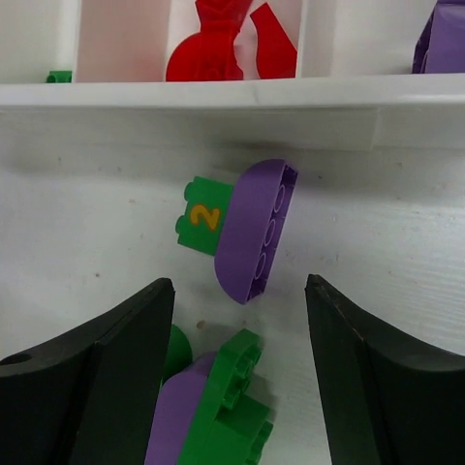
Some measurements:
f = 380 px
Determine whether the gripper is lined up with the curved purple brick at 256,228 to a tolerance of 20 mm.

Yes.

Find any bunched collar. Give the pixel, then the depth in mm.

I can't spot any bunched collar.

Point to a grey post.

I can't see the grey post here.

